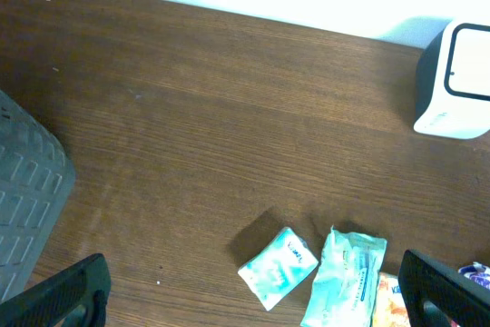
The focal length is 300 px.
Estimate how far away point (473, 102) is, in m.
0.345
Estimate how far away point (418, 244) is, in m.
0.358
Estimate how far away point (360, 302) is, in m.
0.300
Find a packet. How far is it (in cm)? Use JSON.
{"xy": [341, 303], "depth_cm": 30.0}
